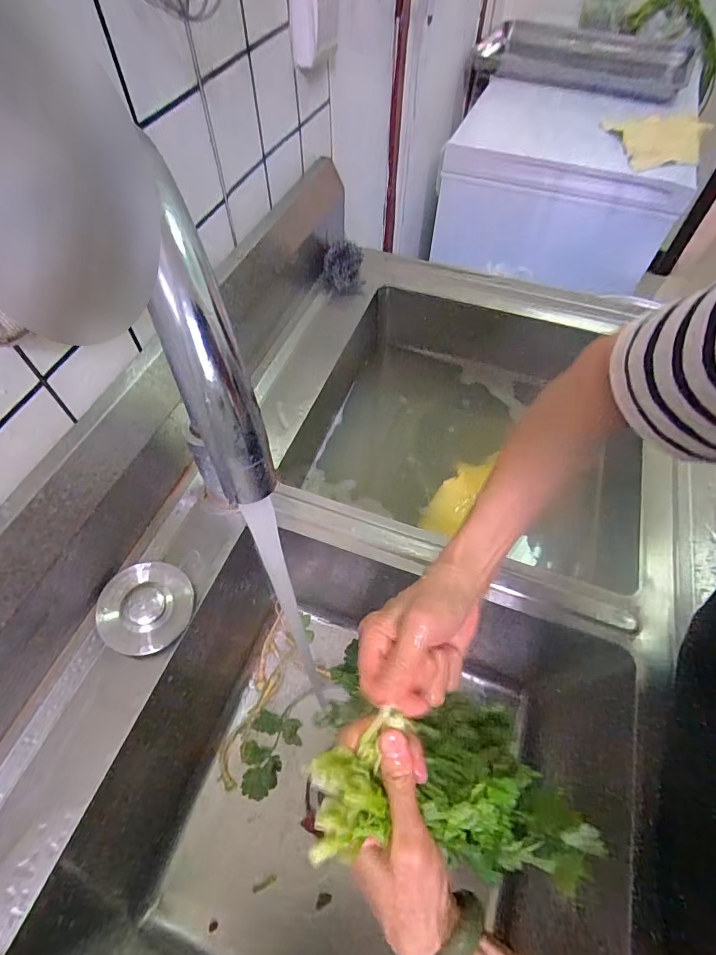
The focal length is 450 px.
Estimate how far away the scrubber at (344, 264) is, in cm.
69.3
